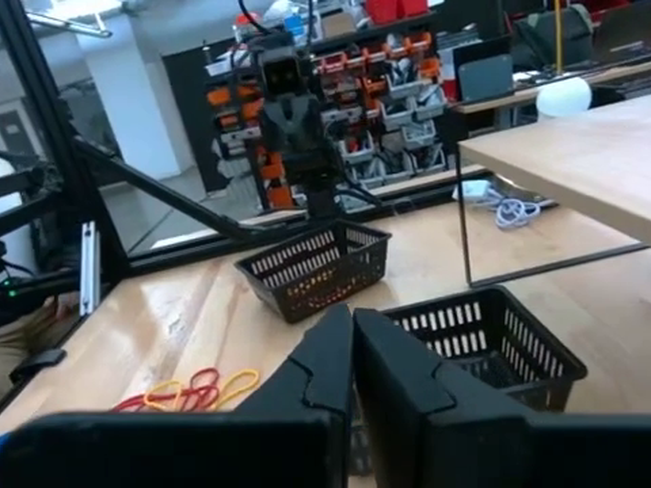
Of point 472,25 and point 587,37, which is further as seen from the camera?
point 472,25

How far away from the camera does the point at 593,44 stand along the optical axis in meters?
2.253

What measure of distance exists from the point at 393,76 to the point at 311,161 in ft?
5.231

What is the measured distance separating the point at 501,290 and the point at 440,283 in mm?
141

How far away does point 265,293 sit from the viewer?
1.498ft

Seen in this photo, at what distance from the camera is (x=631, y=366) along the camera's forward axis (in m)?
0.305

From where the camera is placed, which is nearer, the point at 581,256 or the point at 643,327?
the point at 643,327

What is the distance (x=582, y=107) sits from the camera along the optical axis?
1.754 ft

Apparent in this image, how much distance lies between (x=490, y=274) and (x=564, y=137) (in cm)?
17.8

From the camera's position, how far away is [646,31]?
214.4 centimetres

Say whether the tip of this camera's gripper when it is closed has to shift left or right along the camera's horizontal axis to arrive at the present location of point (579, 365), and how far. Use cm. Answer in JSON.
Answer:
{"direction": "right", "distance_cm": 13.2}

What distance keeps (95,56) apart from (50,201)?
3.903 m

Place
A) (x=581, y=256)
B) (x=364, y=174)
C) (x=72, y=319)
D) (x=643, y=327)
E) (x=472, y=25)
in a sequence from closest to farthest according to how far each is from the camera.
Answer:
(x=643, y=327), (x=581, y=256), (x=72, y=319), (x=364, y=174), (x=472, y=25)

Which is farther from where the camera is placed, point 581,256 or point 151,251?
point 151,251

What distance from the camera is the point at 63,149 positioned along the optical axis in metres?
0.638

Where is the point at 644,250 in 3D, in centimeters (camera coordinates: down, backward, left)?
(0.6, -43.5, -30.8)

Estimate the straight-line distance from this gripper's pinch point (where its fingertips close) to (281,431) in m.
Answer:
0.076

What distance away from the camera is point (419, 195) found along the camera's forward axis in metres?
0.696

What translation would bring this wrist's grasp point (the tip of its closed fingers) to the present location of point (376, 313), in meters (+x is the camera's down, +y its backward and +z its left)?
(-0.003, 0.009, -0.006)

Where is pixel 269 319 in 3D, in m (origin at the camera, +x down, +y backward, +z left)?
(0.083, -0.480, 0.063)

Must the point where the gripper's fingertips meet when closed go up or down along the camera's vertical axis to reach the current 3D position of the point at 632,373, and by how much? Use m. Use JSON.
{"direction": "down", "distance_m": 0.067}

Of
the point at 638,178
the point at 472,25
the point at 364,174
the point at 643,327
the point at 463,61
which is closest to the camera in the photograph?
the point at 638,178

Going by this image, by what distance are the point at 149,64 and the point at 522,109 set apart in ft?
10.813

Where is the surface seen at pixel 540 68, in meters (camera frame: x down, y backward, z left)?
(-0.924, -2.352, -1.127)

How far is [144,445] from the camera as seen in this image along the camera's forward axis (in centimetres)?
3.4

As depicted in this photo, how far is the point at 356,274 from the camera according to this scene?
0.480 metres

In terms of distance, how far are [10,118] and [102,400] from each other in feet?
14.273
